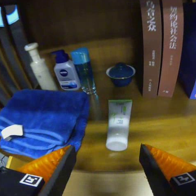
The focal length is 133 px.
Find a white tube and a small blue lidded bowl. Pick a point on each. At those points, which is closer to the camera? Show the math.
White tube: at (119, 125), depth: about 21.8 cm
Small blue lidded bowl: at (120, 74), depth: about 32.6 cm
Depths: 21.8 < 32.6
Closer to the camera: white tube
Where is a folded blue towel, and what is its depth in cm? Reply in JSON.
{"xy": [44, 121], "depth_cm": 20.3}
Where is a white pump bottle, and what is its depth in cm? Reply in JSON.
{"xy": [40, 68], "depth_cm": 29.6}
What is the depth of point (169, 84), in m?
0.280
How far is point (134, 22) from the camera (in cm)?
32.5
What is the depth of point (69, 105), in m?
0.232
